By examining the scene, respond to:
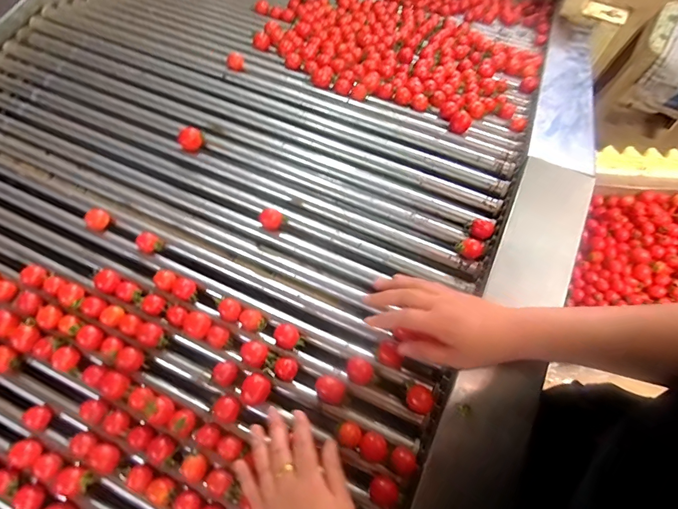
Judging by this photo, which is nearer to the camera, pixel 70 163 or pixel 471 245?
pixel 471 245

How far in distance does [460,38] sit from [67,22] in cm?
71.1

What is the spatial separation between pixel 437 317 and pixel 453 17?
2.772ft

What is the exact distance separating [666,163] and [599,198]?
138 millimetres

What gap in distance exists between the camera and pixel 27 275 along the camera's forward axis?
489mm

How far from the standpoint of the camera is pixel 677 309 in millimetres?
335

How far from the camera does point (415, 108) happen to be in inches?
24.02

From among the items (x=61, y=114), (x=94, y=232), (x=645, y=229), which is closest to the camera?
(x=94, y=232)

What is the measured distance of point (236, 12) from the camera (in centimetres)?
80.6

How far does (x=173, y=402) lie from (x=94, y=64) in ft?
1.80

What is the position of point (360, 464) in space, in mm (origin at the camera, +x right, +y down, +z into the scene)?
(22, 219, 415)

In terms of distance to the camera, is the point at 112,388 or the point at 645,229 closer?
the point at 112,388

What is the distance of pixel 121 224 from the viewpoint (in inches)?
20.79

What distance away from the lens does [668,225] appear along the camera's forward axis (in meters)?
0.83

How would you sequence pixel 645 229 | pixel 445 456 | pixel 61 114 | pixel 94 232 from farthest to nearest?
1. pixel 645 229
2. pixel 61 114
3. pixel 94 232
4. pixel 445 456

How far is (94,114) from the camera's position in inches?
23.53

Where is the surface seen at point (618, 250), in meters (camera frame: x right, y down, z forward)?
(0.602, -0.008, 0.856)

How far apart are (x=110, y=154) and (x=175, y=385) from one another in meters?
0.35

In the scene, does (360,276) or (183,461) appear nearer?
(183,461)

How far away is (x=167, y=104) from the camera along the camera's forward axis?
0.60 meters

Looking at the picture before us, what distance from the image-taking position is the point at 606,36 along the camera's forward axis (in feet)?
2.89

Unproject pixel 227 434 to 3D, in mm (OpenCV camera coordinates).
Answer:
(-119, 192, 424)

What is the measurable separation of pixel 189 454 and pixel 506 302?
2.255 feet
